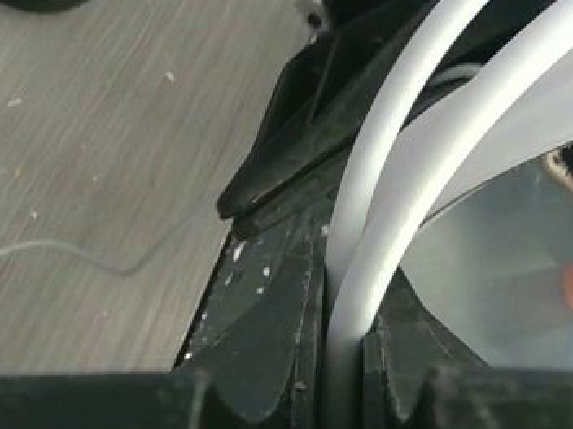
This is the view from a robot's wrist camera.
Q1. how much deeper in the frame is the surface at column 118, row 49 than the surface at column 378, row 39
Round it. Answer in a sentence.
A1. The additional distance from the camera to the surface at column 118, row 49, beyond the surface at column 378, row 39, is 0.30 meters.

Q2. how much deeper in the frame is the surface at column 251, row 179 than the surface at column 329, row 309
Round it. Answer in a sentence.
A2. The additional distance from the camera to the surface at column 251, row 179, beyond the surface at column 329, row 309, is 0.12 meters.

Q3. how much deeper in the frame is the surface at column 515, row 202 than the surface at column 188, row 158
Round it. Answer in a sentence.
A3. The additional distance from the camera to the surface at column 515, row 202, beyond the surface at column 188, row 158, is 0.26 meters.

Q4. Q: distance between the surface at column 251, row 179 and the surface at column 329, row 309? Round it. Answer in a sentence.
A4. The 3D distance between the surface at column 251, row 179 and the surface at column 329, row 309 comes to 0.12 meters.

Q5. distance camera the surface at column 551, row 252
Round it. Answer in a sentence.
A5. The distance between the lens and the surface at column 551, row 252 is 0.83 meters.

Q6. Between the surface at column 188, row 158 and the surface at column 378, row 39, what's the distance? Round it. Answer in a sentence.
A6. The direct distance between the surface at column 188, row 158 and the surface at column 378, row 39 works out to 0.33 meters.

